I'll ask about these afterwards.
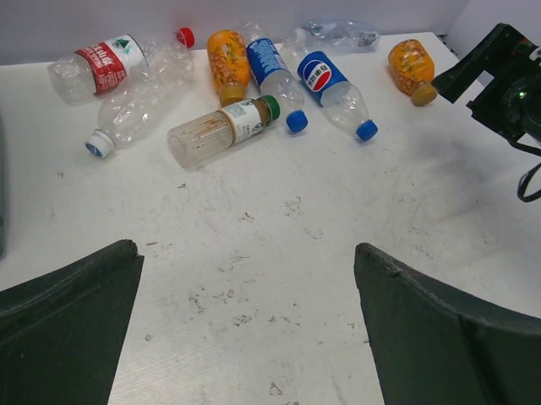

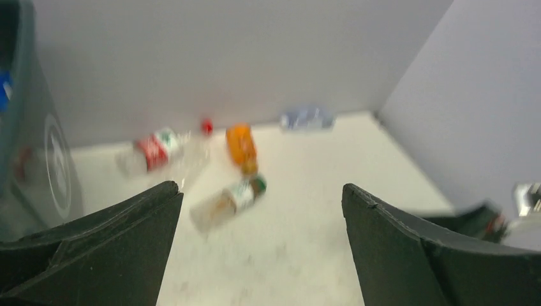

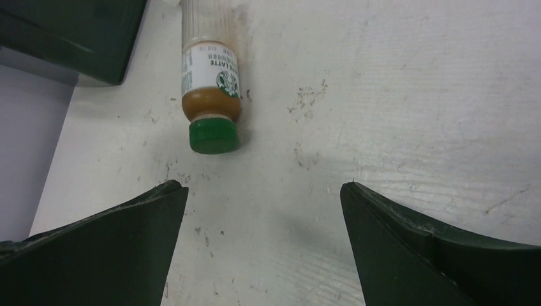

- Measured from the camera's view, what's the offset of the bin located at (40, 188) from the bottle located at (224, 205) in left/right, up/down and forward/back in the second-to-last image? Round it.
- 0.15 metres to the left, then 0.06 metres up, then 0.27 metres back.
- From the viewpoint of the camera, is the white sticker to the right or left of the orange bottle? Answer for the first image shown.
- Left.
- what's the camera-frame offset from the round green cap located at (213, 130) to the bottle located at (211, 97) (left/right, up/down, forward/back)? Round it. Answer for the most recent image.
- 0.00 metres to the left, then 0.03 metres up, then 0.00 metres forward.
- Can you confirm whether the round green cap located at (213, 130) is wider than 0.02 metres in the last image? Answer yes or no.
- Yes.
